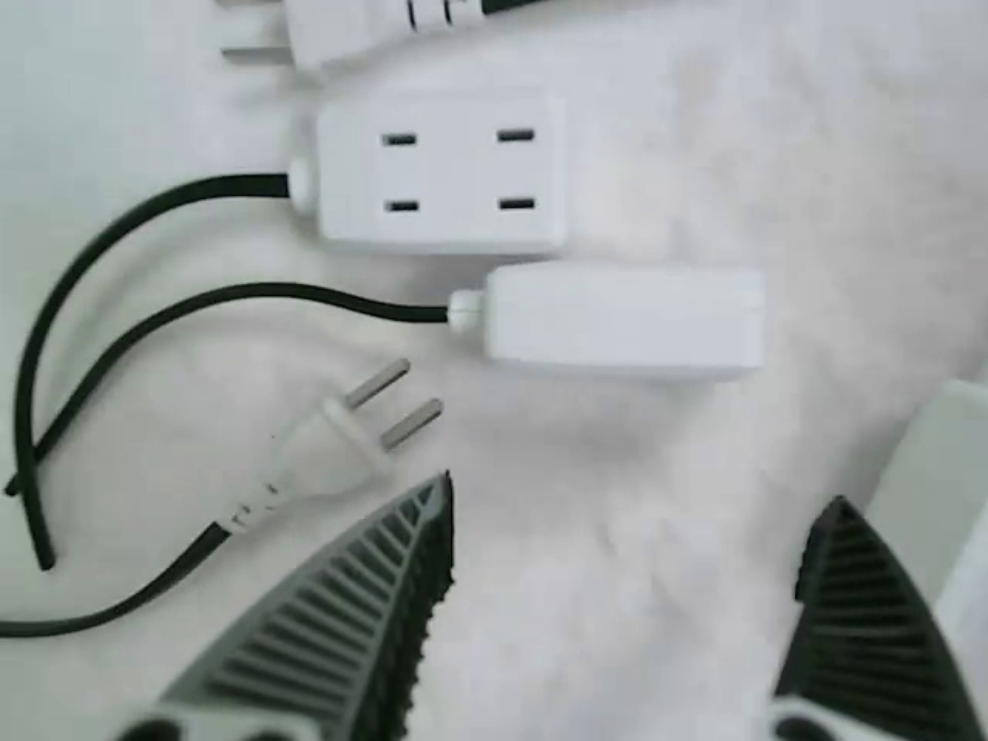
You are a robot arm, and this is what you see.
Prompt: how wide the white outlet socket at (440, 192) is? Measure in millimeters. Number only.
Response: 27

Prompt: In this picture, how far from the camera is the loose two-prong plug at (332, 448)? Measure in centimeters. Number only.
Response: 13.6

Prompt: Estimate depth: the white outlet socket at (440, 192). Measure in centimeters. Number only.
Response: 12.3

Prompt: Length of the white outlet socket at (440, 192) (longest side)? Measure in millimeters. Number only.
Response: 44

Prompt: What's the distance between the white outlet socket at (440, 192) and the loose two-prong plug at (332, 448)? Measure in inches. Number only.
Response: 2.1

